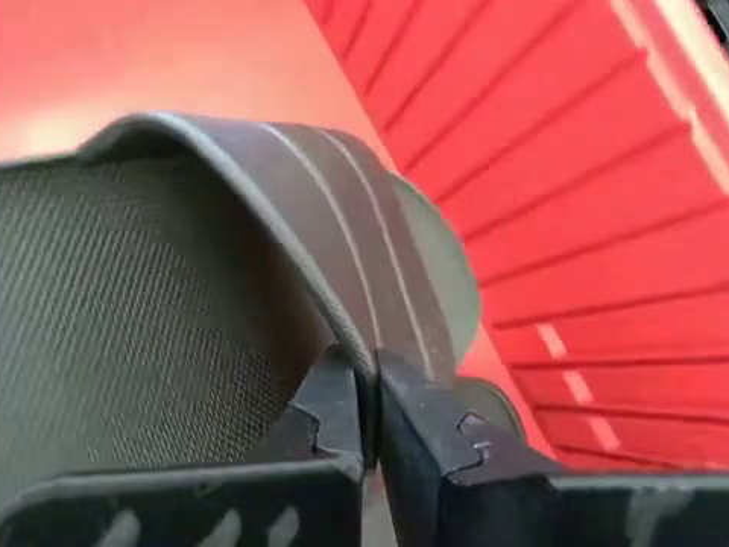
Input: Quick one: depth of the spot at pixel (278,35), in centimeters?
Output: Around 36.1 cm.
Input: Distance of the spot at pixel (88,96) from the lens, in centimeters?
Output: Around 30.2 cm.
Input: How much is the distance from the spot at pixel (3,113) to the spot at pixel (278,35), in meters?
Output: Around 0.192 m.
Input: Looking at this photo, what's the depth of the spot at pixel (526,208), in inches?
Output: Around 11.2 in.
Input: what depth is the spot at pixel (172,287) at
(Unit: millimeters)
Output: Around 150 mm.
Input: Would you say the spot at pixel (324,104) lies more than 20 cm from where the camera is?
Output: Yep.
